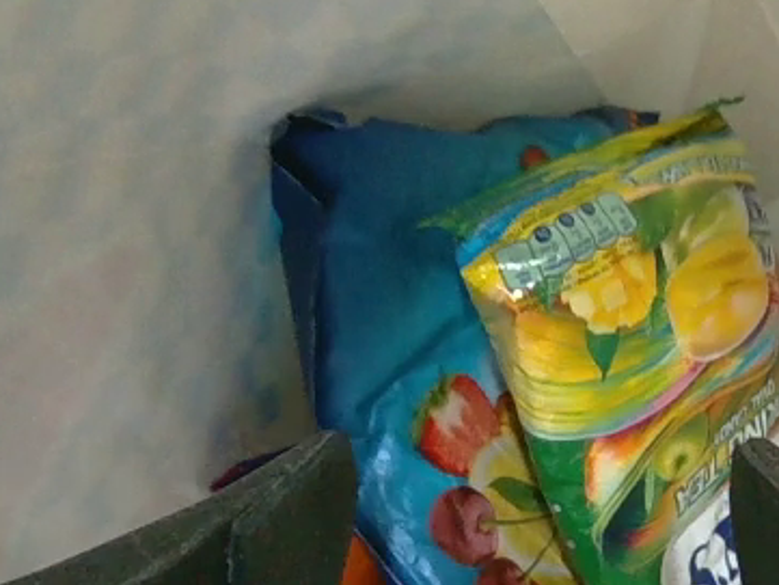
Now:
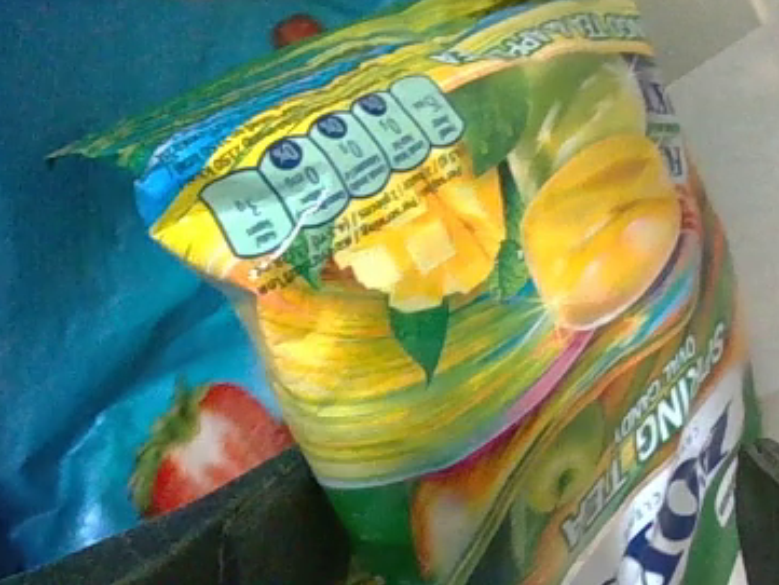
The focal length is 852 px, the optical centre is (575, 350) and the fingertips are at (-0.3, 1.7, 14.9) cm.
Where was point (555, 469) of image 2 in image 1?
[675, 452]
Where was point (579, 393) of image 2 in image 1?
[693, 403]
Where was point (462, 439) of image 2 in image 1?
[619, 418]
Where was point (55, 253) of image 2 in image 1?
[395, 282]
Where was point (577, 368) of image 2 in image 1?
[693, 385]
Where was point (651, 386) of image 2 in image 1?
[741, 410]
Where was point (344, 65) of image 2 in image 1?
[566, 183]
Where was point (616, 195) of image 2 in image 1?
[726, 274]
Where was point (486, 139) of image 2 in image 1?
[649, 232]
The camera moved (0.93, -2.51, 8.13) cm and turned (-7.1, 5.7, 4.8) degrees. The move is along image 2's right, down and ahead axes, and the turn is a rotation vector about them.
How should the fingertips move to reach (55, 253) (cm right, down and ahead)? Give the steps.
Same point in image 1: (395, 282)
Lens distortion: small
Corrected for the turn = (395, 282) rotated by (7.1, -5.7, -4.8) degrees = (290, 191)
Disparity in x = 290 - 55 = 235 px
Pixels from centre = 290 - 575 = -285 px
Depth = (focal length * move right - pixels from centre * move ahead) / disparity = (852 * 0.93 - (-285) * 8.13) / 235 = (792.36 - (-2317.05)) / 235 = 3109.41 / 235 = 13.2 cm
Right of the camera = (x - centre x) * depth / focal length = (55 - 575) * 13.2 / 852 = -8.1 cm
Down from the camera = (y - centre y) * depth / focal length = (253 - 350) * 13.2 / 852 = -1.5 cm
Offset = (right, down, depth) - fingertips = (-8.1, -1.5, 13.2) - (-0.3, 1.7, 14.9) = (-7.8, -3.2, -1.7) cm
Is that point where the fingertips would close? no
